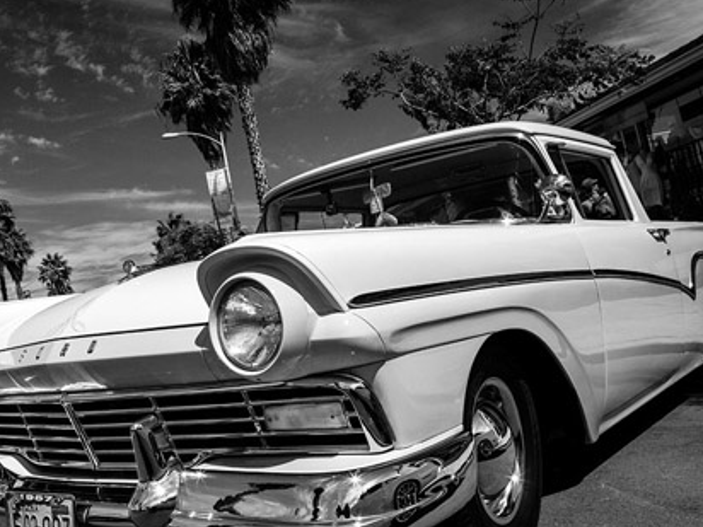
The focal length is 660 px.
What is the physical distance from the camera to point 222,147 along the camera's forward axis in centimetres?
2227

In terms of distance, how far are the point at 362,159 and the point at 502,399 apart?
1321 millimetres

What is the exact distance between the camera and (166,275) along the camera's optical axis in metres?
2.28

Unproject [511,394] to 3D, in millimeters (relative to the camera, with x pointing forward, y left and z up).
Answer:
(2194, -504, -423)

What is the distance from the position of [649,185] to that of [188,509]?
33.6ft

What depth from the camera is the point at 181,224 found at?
4905 cm

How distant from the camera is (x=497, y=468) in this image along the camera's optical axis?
219 cm

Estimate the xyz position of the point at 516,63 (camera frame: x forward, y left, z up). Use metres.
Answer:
(15.60, -3.66, 4.50)

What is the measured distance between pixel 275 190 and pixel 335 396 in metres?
1.89

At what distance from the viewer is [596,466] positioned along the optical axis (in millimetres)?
3030

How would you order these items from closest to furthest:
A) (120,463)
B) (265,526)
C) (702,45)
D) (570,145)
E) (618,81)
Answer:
(265,526) < (120,463) < (570,145) < (702,45) < (618,81)

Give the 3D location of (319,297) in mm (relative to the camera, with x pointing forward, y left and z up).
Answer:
(1589, 78, -82)

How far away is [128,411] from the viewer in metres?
1.86

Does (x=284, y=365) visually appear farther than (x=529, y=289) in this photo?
No

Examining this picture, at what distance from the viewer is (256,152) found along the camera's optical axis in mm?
14897

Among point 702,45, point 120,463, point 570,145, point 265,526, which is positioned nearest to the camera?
point 265,526

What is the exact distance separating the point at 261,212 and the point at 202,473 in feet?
6.28

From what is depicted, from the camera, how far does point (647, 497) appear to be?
260 cm

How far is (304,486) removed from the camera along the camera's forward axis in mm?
1527

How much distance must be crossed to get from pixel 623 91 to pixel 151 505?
46.2 feet

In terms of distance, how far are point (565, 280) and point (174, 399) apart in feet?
4.75

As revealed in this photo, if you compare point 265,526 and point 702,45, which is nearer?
point 265,526

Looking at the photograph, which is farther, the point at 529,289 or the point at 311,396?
the point at 529,289
